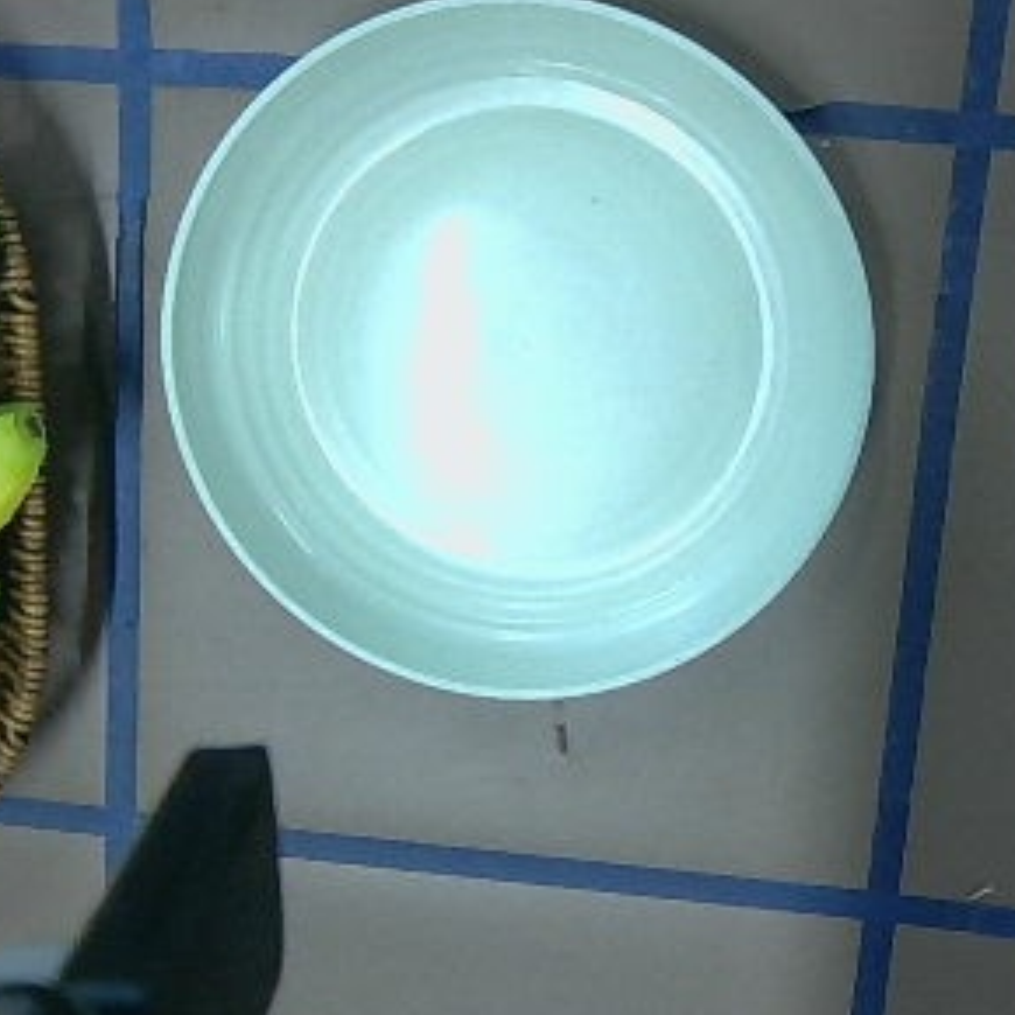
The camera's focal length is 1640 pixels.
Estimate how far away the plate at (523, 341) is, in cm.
45.0
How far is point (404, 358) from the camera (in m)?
0.470
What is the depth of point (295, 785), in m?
0.508
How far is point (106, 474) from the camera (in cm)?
49.2
